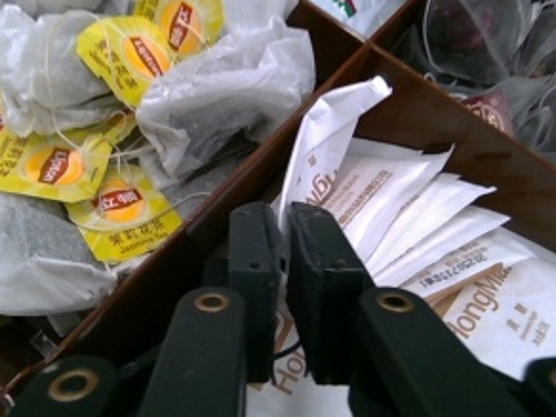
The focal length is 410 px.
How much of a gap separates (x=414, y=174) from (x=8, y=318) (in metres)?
0.12

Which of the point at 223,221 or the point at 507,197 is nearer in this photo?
the point at 223,221

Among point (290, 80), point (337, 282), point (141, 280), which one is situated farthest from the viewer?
point (290, 80)

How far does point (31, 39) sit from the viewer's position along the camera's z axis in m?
0.10

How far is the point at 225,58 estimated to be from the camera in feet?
0.38

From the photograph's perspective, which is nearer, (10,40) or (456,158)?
(10,40)

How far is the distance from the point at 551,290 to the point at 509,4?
9.3 centimetres

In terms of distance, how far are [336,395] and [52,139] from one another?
10.5 centimetres

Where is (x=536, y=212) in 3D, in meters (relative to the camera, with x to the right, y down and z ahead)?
(0.076, 0.001, 0.128)

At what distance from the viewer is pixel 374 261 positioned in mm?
110

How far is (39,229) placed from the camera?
0.327ft

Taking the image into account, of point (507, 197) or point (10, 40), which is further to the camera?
point (507, 197)

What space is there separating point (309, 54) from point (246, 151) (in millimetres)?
36

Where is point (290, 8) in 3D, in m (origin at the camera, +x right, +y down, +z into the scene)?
(0.003, -0.060, 0.126)

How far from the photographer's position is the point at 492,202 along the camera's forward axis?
0.13m

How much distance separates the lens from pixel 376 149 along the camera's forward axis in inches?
5.65

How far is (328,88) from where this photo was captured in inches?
4.69

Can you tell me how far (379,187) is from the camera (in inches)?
4.91

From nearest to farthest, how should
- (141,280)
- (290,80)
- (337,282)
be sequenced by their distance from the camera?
(337,282), (141,280), (290,80)

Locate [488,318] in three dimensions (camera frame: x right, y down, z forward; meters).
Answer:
(0.055, 0.029, 0.113)

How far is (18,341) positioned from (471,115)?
136 millimetres

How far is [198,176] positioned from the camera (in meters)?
0.13
